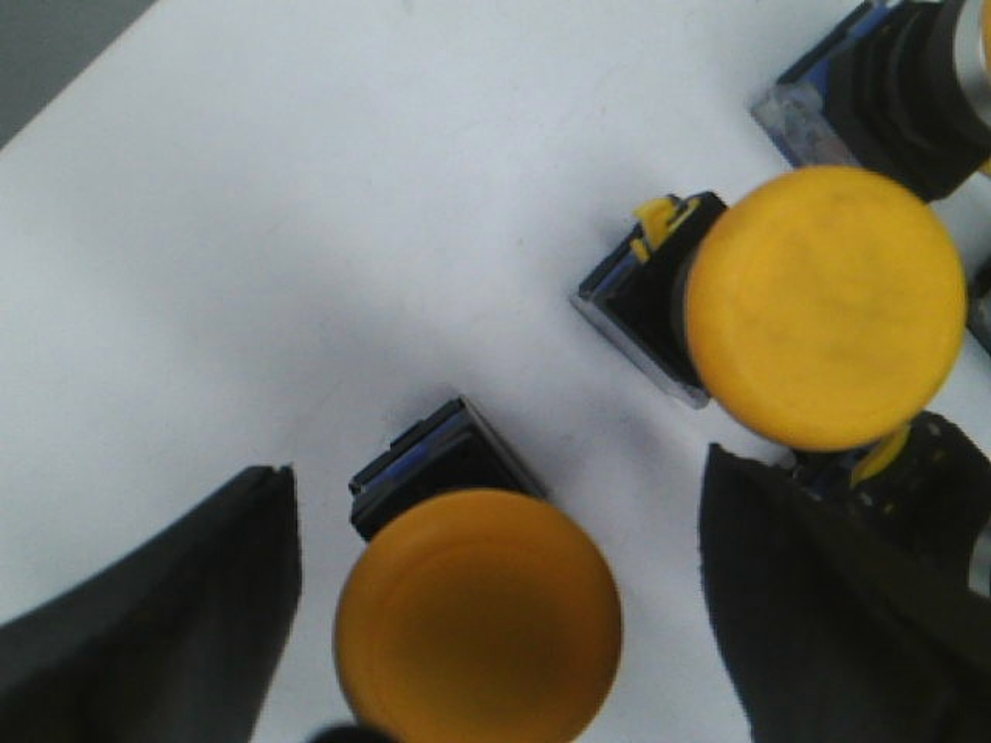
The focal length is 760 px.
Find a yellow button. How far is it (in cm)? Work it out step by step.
Position in the image: (480, 627)
Opposite edges: (336, 616), (620, 616)
Size in the image = 620 - 336 = 284 px
Actual size: about 3.7 cm
Distance from the camera = focal length * actual size / size in the image = 760 * 3.7 / 284 = 9.9 cm
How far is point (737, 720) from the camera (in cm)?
18.5
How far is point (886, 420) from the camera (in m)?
0.10
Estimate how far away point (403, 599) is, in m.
0.10
